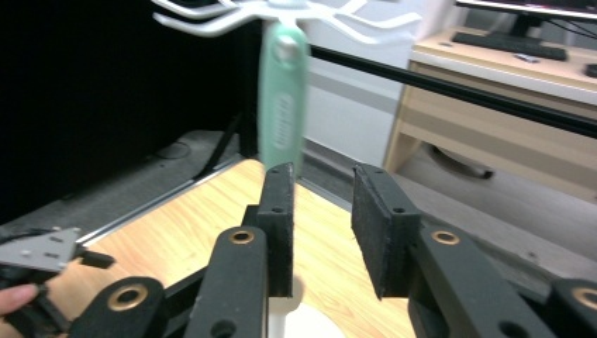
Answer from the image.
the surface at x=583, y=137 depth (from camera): 110 centimetres
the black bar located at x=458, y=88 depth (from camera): 96 centimetres
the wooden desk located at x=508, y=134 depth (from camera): 125 centimetres
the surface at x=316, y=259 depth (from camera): 53 centimetres
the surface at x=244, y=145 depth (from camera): 183 centimetres
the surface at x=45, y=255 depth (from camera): 34 centimetres
